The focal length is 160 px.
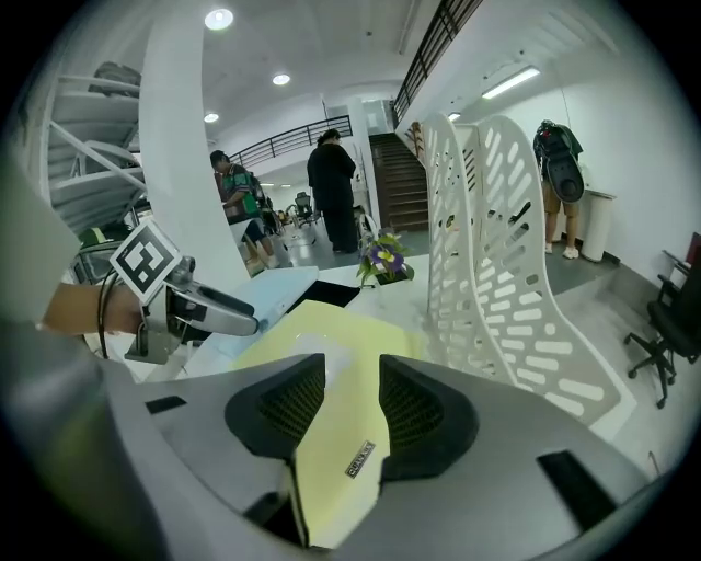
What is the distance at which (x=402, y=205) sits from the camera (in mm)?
2667

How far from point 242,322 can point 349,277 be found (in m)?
0.34

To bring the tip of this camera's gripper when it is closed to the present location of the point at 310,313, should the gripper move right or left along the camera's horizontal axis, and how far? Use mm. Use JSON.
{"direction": "left", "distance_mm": 70}

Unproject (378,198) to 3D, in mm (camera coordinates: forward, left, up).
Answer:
(2147, -355, 1043)

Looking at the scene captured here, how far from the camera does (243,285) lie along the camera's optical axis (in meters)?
0.49

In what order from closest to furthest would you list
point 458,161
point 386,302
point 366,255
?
1. point 458,161
2. point 366,255
3. point 386,302

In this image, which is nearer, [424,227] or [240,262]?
[240,262]

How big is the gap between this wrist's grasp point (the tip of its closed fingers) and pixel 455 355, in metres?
0.15

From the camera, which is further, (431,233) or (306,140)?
(306,140)

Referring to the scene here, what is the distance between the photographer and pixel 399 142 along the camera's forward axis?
4.01 m

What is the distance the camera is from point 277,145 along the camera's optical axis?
4.83 meters

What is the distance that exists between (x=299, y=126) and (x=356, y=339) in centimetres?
713.5

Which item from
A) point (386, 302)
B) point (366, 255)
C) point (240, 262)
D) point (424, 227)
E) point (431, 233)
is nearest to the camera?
point (431, 233)

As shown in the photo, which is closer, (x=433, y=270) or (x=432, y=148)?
(x=432, y=148)

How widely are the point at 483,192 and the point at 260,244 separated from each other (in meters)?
2.10

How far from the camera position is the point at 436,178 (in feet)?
0.55

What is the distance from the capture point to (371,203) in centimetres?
221.1

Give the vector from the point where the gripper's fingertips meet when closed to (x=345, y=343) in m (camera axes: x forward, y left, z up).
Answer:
(0.124, 0.003, -0.046)

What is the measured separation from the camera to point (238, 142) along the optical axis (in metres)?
4.64

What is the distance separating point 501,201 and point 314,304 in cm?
33.4

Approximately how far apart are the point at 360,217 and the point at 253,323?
81.16 inches

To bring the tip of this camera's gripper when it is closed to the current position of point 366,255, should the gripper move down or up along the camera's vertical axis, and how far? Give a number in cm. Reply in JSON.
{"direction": "up", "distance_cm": 8.7}

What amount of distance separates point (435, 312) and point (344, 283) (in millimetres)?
263

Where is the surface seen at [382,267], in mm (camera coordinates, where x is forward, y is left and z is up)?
(282, -52, 12)

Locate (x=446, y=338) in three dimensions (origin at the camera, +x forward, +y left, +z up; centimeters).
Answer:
(20.0, -12.7, -8.6)

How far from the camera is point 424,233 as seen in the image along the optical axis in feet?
7.47

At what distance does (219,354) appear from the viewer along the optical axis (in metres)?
0.28
